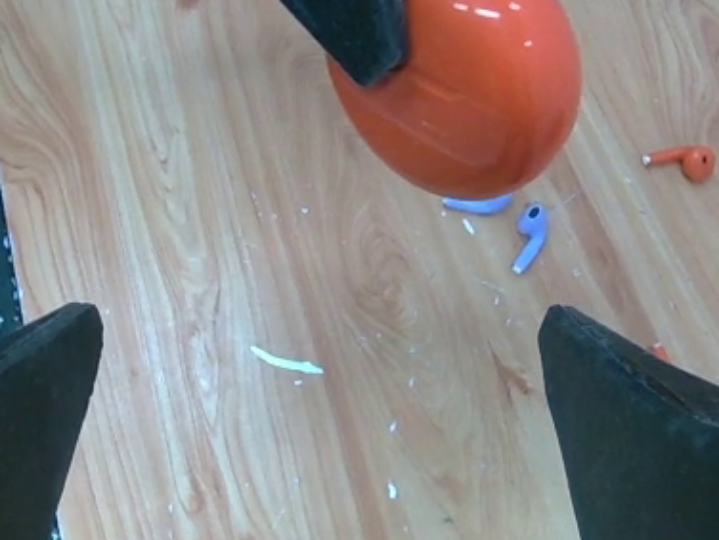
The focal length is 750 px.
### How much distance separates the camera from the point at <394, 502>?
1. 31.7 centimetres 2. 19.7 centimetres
1

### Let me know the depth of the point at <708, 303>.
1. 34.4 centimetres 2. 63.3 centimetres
1

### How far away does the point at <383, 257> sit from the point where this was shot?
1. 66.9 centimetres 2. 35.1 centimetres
2

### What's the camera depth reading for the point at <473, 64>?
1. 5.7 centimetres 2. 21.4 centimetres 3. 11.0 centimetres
3

